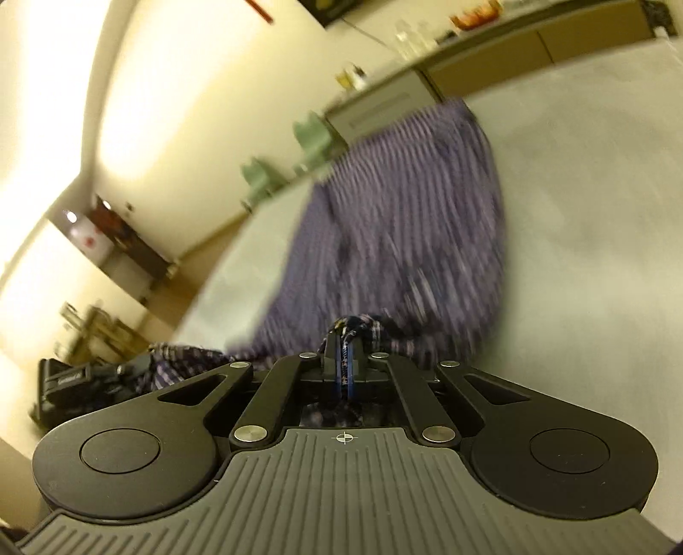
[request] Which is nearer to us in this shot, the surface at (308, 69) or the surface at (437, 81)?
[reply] The surface at (437, 81).
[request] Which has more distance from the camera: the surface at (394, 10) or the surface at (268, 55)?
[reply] The surface at (268, 55).
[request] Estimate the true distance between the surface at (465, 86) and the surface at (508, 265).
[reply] 1.31 metres.
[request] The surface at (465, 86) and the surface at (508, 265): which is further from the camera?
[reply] The surface at (465, 86).
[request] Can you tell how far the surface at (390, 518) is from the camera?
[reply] 0.04 metres.
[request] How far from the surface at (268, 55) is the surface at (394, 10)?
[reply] 0.87 metres.
